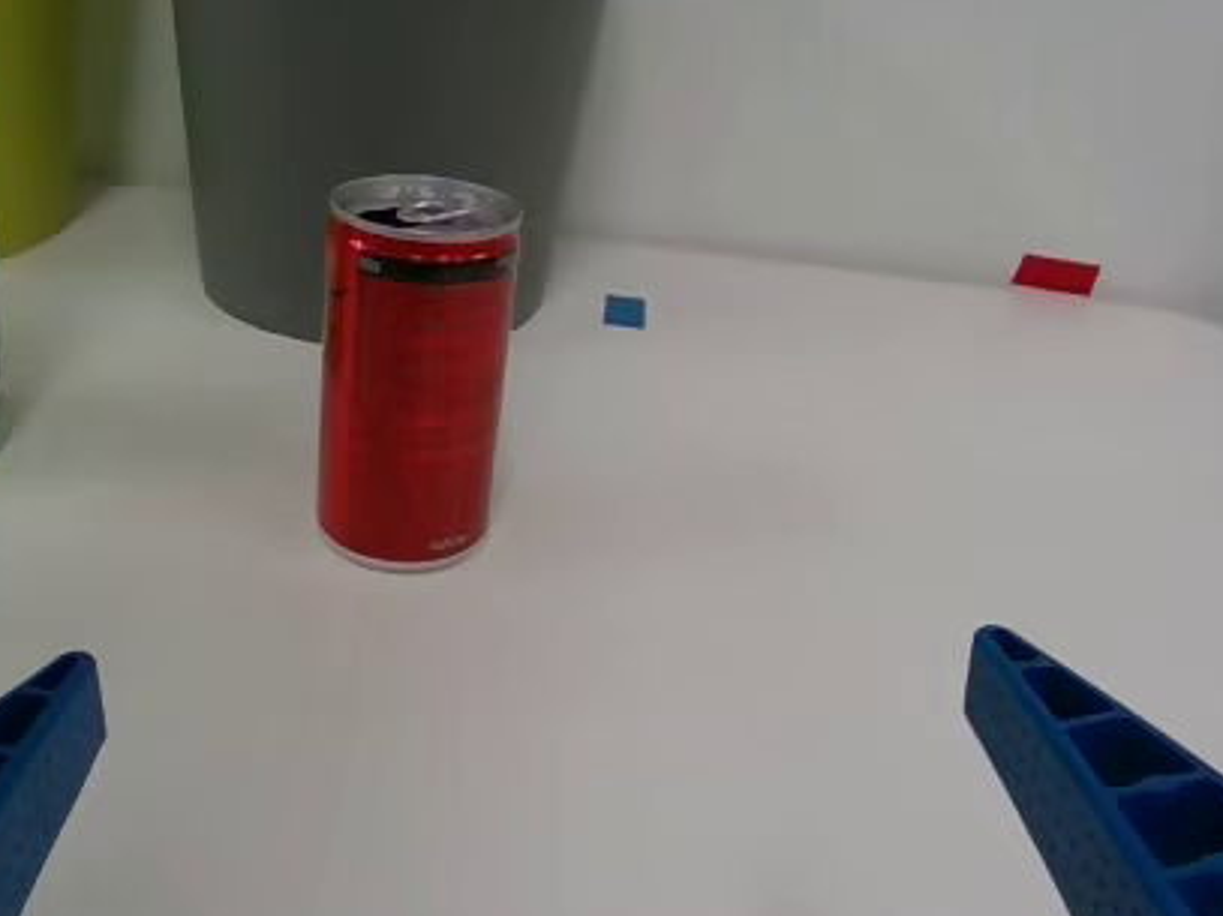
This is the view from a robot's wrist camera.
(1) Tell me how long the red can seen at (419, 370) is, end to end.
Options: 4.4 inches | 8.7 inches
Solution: 4.4 inches
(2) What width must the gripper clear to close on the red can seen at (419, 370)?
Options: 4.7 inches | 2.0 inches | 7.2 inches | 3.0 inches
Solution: 2.0 inches
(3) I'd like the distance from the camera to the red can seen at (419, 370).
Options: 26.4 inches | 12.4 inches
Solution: 12.4 inches
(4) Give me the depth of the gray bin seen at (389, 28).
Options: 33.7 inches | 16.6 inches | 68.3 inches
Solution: 16.6 inches
